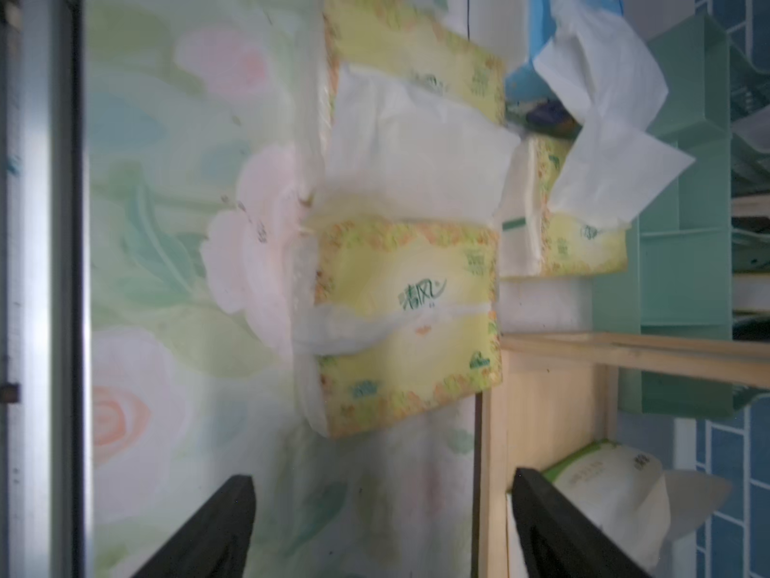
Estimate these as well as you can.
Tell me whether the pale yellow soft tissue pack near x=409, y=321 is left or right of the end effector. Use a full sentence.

The lateral correction needed for the pale yellow soft tissue pack near x=409, y=321 is to the right.

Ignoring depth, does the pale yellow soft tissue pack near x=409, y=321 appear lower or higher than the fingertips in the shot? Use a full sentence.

The pale yellow soft tissue pack near x=409, y=321 is higher in the shot.

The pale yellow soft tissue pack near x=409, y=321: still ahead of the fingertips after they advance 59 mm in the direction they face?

Yes.

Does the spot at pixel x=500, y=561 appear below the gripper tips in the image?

Yes.

